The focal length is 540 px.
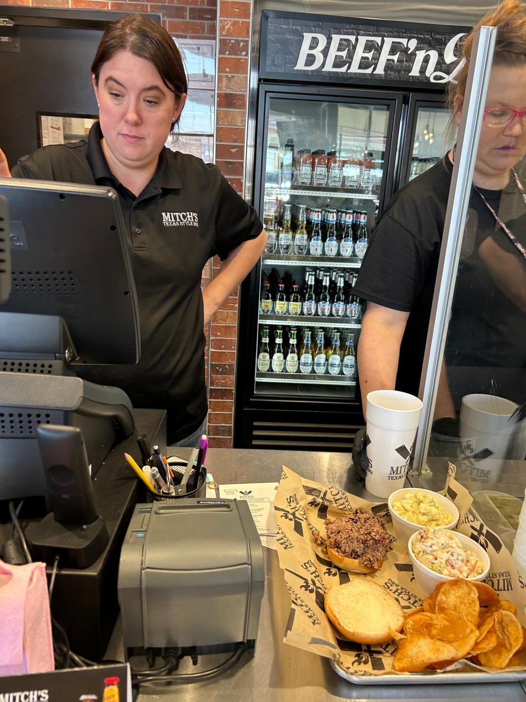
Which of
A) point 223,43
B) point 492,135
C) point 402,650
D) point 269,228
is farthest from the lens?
point 269,228

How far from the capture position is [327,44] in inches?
98.2

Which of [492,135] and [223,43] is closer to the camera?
[492,135]

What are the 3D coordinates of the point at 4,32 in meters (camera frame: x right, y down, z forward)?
(-1.40, -1.73, 2.94)

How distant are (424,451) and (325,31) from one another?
6.82 ft

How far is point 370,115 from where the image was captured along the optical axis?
9.64 ft

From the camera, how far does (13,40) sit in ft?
9.70

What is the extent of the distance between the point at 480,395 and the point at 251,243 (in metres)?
1.11

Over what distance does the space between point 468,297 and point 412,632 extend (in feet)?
2.39

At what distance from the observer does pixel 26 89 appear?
3.03 m

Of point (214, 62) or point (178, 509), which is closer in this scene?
point (178, 509)

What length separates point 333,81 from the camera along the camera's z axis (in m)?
2.54

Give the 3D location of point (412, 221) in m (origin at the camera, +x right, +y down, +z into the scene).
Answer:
(0.41, -0.36, 1.51)

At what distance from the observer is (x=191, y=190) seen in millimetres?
1720

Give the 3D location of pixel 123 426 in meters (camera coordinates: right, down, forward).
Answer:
(-0.27, 0.15, 1.07)

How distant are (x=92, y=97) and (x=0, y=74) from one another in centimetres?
51

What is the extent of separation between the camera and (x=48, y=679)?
0.58m

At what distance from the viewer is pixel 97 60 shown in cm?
146

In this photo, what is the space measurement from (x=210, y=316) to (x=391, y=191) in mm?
1333

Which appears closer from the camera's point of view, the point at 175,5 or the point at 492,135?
the point at 492,135

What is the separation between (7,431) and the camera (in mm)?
771

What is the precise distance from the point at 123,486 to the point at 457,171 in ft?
2.98

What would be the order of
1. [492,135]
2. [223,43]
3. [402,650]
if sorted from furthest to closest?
[223,43] → [492,135] → [402,650]
